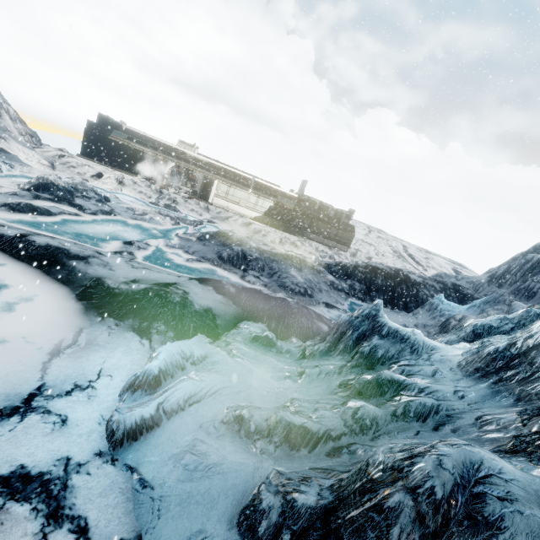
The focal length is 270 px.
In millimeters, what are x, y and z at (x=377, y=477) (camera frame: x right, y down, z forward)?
(1213, 2336, 3045)

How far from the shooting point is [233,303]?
35.0 feet

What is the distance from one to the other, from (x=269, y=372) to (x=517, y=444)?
452 cm

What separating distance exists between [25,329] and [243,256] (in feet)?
36.5

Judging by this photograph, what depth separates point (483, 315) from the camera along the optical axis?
1326 centimetres

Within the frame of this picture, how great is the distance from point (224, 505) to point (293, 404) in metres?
1.95

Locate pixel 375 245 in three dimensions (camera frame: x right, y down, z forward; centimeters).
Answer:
(1818, -416, 4672)

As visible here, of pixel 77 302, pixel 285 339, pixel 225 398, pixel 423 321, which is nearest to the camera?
pixel 225 398

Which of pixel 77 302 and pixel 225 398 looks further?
pixel 77 302

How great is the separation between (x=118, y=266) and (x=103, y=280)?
1.52 m

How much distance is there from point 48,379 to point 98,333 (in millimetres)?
1715

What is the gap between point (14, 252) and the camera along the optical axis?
9023mm

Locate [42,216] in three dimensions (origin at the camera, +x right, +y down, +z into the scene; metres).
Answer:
(-10.83, -2.55, 12.86)

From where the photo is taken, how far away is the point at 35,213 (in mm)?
12672

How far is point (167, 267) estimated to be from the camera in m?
13.4

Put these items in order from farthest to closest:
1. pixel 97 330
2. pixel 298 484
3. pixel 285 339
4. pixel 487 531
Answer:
pixel 285 339 > pixel 97 330 > pixel 298 484 > pixel 487 531

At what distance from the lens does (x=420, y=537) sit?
2.46 meters

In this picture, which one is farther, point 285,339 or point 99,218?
point 99,218

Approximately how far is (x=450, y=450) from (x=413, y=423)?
1679mm

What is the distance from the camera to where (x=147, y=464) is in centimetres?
444

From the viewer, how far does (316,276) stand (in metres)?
19.5

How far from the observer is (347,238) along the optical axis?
1357 inches

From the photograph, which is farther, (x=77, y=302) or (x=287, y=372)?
(x=77, y=302)
